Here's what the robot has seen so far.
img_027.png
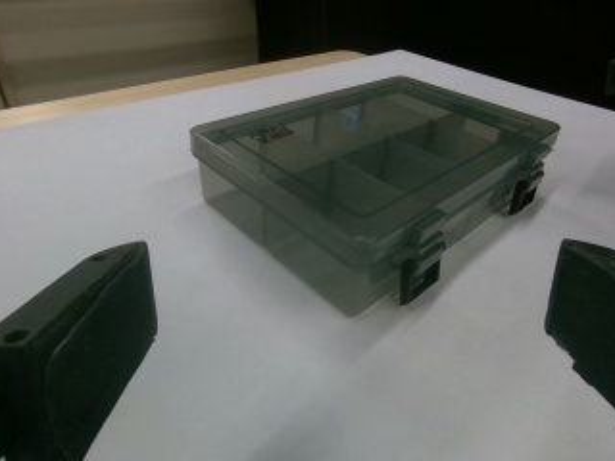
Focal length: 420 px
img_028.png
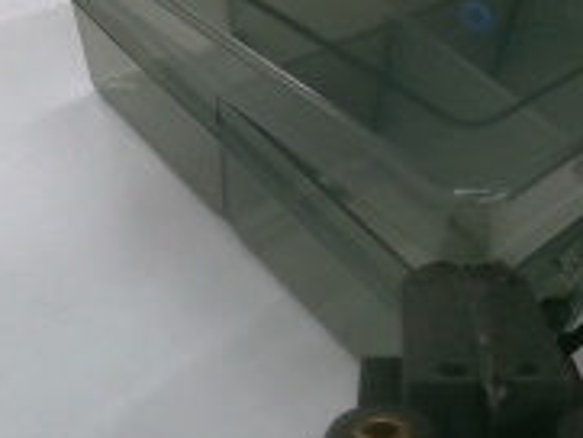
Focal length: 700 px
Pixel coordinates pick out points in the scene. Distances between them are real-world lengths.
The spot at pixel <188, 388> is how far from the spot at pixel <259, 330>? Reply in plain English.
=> The 3D distance between the spot at pixel <259, 330> and the spot at pixel <188, 388> comes to 2.0 centimetres.
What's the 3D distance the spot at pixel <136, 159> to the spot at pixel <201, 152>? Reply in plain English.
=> Going straight from the spot at pixel <136, 159> to the spot at pixel <201, 152> covers 3.0 centimetres.
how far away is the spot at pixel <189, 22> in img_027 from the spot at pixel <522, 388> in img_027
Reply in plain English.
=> The spot at pixel <522, 388> in img_027 and the spot at pixel <189, 22> in img_027 are 174.2 centimetres apart.
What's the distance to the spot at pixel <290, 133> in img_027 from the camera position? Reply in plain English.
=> Relative to the camera, the spot at pixel <290, 133> in img_027 sits at a depth of 24.2 centimetres.
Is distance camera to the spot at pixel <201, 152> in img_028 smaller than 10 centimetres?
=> no
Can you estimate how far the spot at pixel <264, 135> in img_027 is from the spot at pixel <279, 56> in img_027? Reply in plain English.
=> A straight line from the spot at pixel <279, 56> in img_027 to the spot at pixel <264, 135> in img_027 would be 116.8 centimetres long.
